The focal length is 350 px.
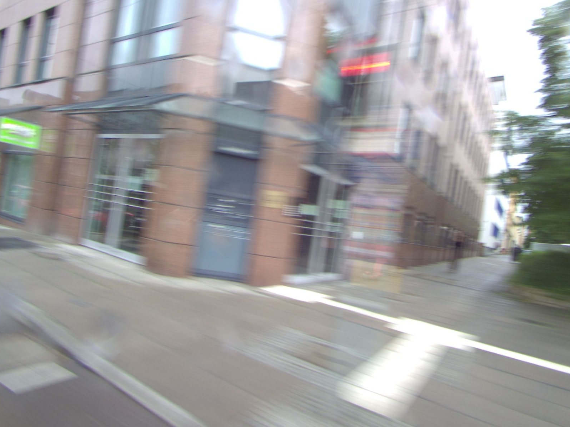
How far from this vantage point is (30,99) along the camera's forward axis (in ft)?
35.9

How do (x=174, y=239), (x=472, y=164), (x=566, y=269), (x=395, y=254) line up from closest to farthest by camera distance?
(x=174, y=239) → (x=566, y=269) → (x=395, y=254) → (x=472, y=164)

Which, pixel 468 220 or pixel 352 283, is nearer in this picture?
pixel 352 283

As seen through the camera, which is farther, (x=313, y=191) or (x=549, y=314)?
(x=313, y=191)

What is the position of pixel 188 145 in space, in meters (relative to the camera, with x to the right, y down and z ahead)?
(-1.73, -1.18, 6.49)

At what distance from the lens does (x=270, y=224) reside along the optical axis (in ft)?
22.1

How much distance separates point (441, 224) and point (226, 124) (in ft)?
50.1

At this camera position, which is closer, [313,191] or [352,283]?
[352,283]

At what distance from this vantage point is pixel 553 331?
6.35m

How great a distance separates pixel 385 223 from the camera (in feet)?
8.52

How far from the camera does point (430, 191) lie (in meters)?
15.3

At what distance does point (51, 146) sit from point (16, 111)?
6.19ft

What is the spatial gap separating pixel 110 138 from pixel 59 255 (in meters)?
2.59

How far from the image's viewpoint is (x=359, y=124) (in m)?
2.69

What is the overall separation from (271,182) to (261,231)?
920 millimetres

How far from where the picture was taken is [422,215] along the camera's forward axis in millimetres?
15170

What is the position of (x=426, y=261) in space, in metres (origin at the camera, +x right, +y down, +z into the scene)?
(6.84, 2.23, 16.49)

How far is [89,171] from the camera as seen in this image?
8.36m

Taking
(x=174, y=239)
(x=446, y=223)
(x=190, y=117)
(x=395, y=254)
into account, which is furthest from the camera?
(x=446, y=223)

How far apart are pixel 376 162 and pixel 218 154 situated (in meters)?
4.62

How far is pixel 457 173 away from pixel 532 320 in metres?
14.5

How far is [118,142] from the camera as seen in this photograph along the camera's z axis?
777cm

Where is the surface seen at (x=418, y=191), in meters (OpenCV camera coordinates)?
(5.36, -0.85, 13.84)
